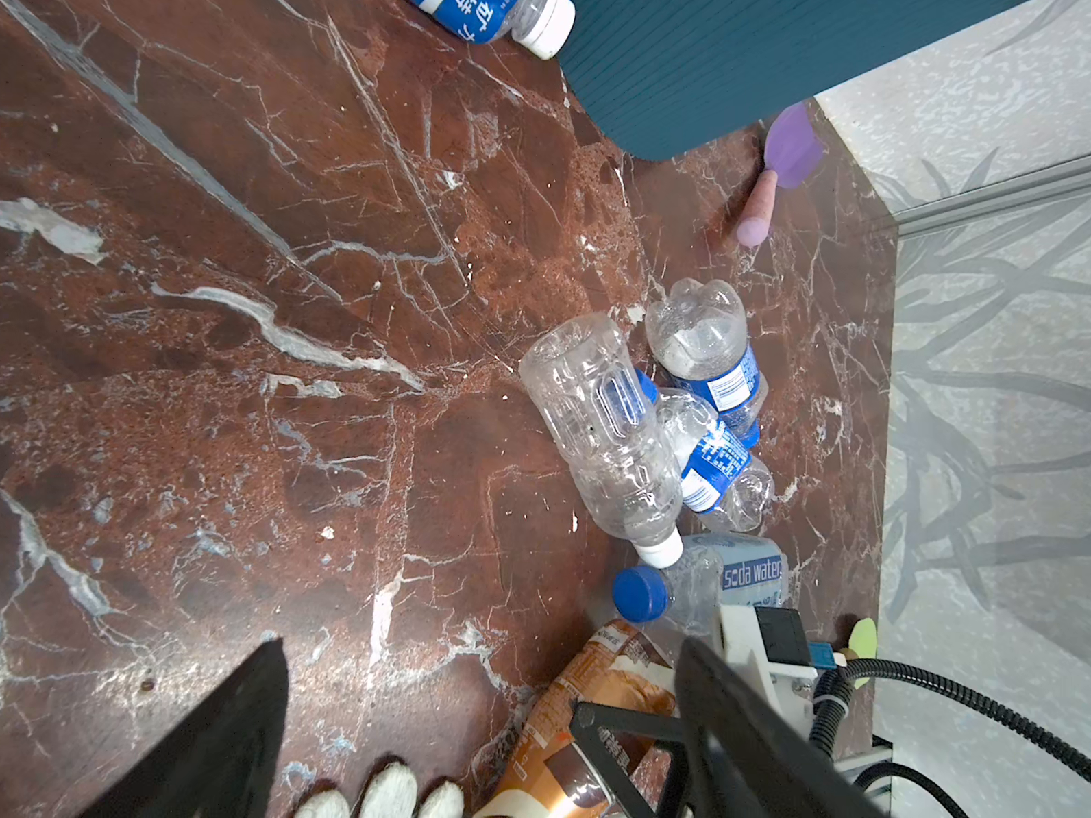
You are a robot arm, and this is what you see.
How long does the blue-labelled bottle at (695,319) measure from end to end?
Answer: I'd put the blue-labelled bottle at (695,319) at 4.6 inches.
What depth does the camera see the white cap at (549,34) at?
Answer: Its depth is about 10.4 inches.
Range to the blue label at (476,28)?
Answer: 9.7 inches or so.
